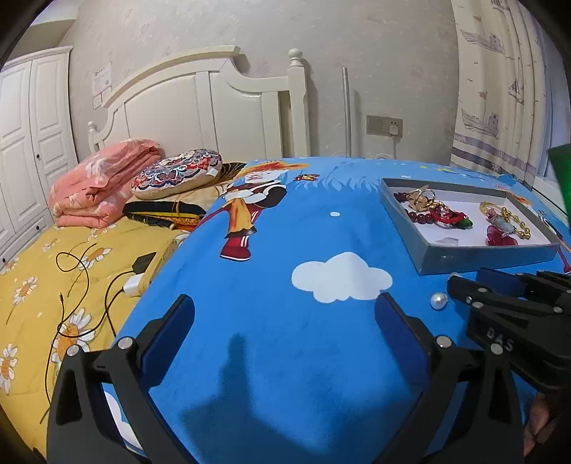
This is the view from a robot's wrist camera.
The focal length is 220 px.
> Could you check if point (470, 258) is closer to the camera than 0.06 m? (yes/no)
no
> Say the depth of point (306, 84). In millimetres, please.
roughly 751 mm
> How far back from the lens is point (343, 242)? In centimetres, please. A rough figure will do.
roughly 22 cm
